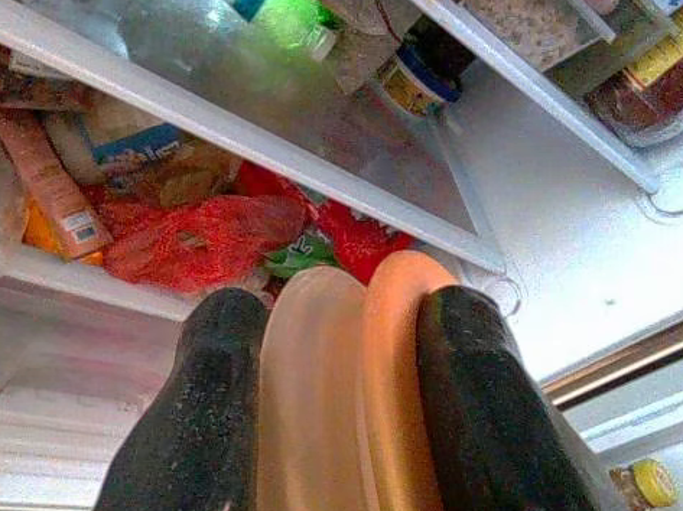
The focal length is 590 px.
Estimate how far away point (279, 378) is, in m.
0.083
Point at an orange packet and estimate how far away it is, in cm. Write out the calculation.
Pixel: (74, 223)
Opposite edges: (26, 188), (63, 169)
Apparent size = √((63 − 26)² + (188 − 169)²) = 42 px
Real size ≈ 3.6 cm
Depth = focal length × real size / apparent size = 590 × 3.6 / 42 = 50.6 cm
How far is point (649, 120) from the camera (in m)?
0.484
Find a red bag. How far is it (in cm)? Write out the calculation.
Pixel: (208, 244)
Opposite edges: (106, 249), (295, 239)
Apparent size = √((295 − 106)² + (249 − 239)²) = 189 px
Real size ≈ 18.3 cm
Depth = focal length × real size / apparent size = 590 × 18.3 / 189 = 57.1 cm
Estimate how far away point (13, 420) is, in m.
0.717
